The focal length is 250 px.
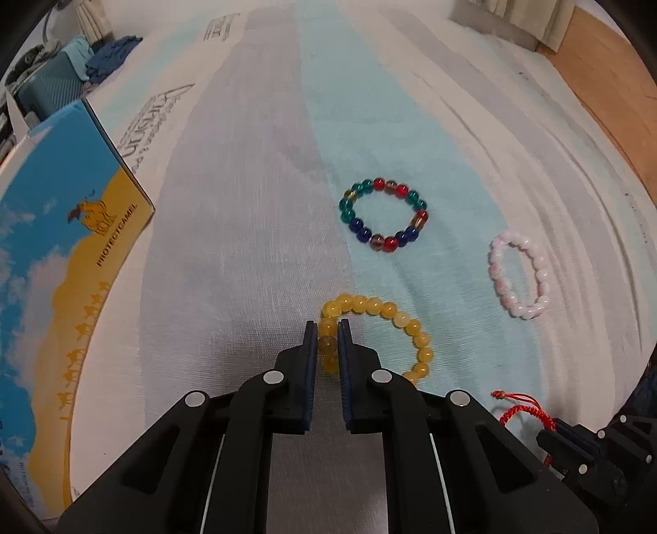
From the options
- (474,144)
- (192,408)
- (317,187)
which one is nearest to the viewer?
(192,408)

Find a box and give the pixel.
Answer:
(61, 262)

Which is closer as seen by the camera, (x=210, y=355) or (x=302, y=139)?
(x=210, y=355)

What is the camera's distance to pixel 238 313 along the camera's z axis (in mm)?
143

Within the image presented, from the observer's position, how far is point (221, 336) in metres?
0.137

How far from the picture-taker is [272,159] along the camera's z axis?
0.200 meters

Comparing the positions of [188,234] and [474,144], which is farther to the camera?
[474,144]

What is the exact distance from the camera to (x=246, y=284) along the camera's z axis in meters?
0.151

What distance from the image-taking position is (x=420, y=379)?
0.135 metres

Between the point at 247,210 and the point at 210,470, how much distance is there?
0.162 m

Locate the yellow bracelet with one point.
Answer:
[382, 312]

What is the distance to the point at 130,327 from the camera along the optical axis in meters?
0.133

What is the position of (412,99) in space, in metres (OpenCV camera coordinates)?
(0.115, -0.230, 0.269)

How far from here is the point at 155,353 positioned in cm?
12.8

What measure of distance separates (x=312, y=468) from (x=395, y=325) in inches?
3.94

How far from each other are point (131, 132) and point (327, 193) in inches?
12.67

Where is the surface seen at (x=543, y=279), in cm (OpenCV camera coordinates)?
(18.4, 0.8, 15.5)

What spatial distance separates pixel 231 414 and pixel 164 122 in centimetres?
35.3

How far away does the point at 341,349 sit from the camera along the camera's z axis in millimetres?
99
